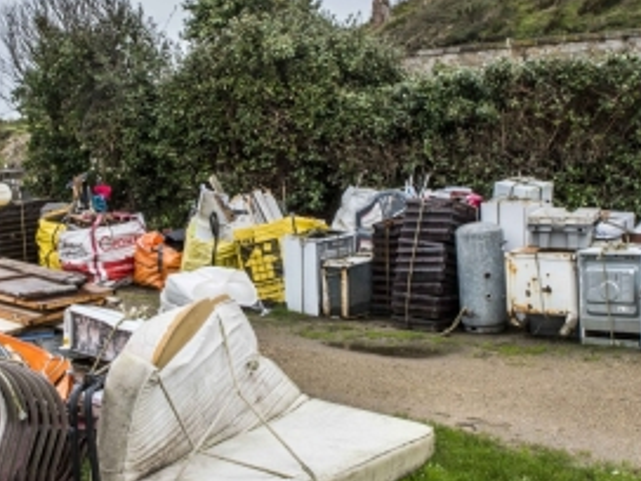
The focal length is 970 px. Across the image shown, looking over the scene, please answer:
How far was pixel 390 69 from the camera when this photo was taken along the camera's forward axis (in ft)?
47.4

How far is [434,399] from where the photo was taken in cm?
711

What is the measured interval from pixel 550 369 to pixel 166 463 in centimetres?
460

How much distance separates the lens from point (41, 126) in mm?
16567

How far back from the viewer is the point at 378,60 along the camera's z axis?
14321 mm

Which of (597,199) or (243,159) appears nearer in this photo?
(597,199)

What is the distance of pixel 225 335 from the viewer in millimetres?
4606

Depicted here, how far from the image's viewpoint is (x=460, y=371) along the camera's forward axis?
7.99 m

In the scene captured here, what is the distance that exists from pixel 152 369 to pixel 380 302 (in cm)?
660

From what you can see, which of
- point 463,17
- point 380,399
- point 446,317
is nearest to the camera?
point 380,399

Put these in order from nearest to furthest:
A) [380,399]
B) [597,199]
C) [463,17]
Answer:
[380,399] < [597,199] < [463,17]

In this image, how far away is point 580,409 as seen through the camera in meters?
6.77

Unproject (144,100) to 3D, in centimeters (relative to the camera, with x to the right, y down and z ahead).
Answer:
(-280, -223, 1528)

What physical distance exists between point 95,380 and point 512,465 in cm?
242

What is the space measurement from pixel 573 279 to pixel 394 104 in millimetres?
5066

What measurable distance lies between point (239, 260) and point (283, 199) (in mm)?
2690

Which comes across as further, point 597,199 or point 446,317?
point 597,199

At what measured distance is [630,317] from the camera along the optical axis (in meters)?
8.50

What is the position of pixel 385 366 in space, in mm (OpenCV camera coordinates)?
(538, 1052, 8204)

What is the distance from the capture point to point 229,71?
14093mm

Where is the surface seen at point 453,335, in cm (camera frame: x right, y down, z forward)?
(127, 91, 943)

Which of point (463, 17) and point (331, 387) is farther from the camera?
point (463, 17)

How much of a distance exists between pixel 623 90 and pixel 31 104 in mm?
9926
